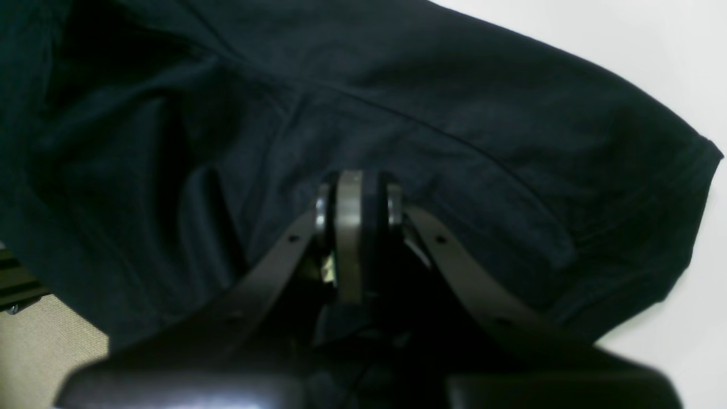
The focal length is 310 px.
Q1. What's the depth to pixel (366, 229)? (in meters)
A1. The camera is 0.094 m from pixel (366, 229).

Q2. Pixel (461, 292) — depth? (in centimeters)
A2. It's roughly 6.4 cm from the lens.

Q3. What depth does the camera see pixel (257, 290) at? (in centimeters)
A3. Approximately 6.5 cm.

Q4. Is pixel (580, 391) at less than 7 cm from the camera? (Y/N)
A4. Y

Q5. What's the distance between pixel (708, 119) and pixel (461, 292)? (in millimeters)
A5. They're about 220 mm apart.

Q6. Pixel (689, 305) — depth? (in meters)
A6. Roughly 0.174 m from the viewpoint.

